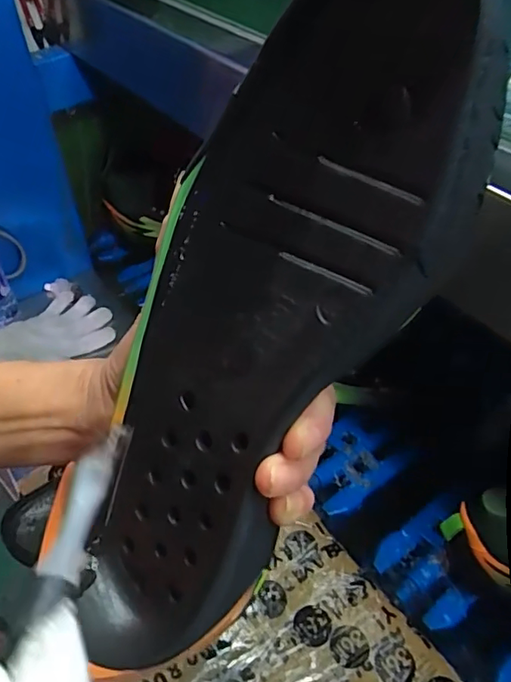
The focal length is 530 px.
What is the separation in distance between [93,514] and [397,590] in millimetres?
450

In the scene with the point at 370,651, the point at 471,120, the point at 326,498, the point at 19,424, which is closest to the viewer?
the point at 471,120

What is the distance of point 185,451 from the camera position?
22.1cm

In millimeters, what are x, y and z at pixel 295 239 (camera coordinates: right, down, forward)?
(15, -39, 205)

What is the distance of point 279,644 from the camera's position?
0.475 meters

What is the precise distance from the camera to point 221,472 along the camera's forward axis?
0.210m

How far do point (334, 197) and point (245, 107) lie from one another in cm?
4.8

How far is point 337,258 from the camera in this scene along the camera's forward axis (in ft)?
0.637

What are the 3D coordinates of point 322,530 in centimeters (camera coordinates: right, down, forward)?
(6.7, 19.1, 54.1)

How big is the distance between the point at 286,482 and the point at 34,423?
5.58 inches

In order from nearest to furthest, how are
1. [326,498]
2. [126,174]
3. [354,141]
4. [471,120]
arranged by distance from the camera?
[471,120] < [354,141] < [326,498] < [126,174]

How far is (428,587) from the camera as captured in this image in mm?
541

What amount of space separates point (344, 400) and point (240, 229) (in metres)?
0.447

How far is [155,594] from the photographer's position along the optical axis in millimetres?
226

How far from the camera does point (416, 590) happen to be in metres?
0.538

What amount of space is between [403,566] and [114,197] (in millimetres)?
650

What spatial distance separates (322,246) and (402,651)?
16.66 inches

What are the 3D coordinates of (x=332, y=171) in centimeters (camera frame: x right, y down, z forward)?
(2.7, -6.1, 19.3)

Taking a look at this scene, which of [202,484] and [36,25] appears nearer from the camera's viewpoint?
[202,484]

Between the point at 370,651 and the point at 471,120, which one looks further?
the point at 370,651

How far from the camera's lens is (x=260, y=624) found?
486 mm

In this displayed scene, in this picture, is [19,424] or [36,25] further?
[36,25]

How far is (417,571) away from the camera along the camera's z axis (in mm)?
544
